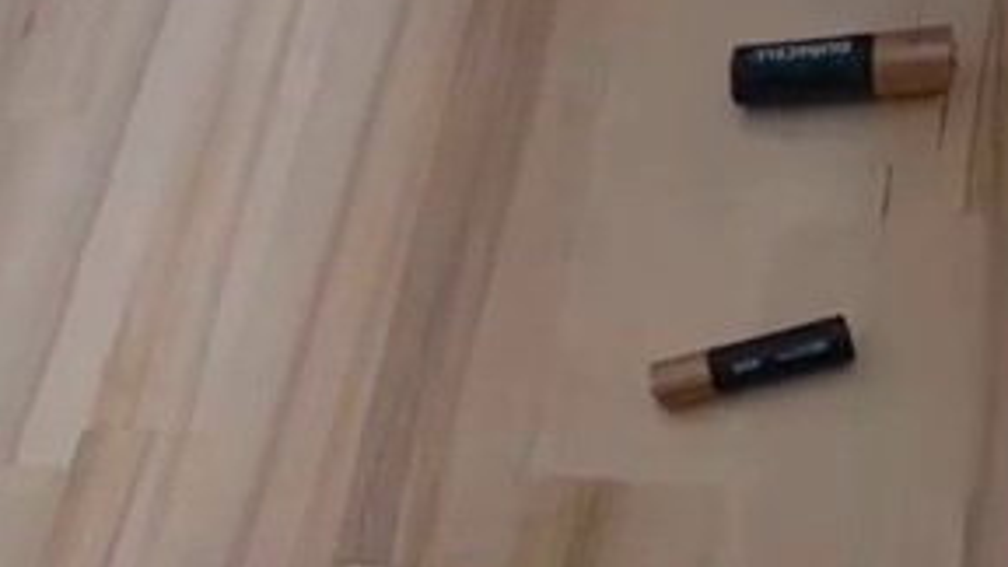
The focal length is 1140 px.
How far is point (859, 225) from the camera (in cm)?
25.2
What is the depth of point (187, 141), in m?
0.352
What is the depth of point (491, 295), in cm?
28.4
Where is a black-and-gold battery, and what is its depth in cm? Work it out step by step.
Location: (859, 64)
Opposite edges: (731, 80), (954, 58)
Apparent size = √((954 − 731)² + (80 − 58)²) = 224 px
Physical size ≈ 4.8 cm
Depth = focal length × physical size / apparent size = 1140 × 4.8 / 224 = 24.4 cm
